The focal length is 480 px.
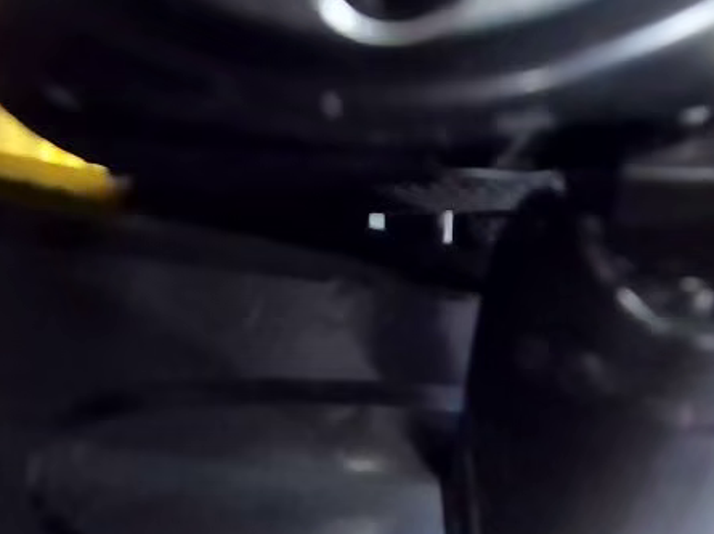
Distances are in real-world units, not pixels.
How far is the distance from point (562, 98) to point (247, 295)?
0.216ft

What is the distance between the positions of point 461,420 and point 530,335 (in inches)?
1.03

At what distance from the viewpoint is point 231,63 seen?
1.89 inches

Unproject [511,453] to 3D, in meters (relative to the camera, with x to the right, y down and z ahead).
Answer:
(0.020, 0.024, 0.059)

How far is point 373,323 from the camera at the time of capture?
9.4 cm

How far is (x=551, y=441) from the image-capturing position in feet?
0.176

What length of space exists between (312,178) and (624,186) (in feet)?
0.116

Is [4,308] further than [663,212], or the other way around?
[4,308]

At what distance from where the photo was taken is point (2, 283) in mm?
94

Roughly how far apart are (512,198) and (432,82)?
2.2 centimetres

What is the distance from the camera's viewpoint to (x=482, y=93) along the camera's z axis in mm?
47

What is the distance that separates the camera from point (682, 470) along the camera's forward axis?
0.154 feet

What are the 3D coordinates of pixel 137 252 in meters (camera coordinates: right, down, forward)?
(-0.042, -0.002, 0.093)

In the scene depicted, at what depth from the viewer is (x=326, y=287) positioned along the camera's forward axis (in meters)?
0.094

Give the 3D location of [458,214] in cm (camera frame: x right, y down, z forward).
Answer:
(1.7, -0.8, 7.9)

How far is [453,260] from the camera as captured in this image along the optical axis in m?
0.093

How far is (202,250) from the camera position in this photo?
0.093 m

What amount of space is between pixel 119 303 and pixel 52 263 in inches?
0.58

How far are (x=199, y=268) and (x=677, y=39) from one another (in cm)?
7.9
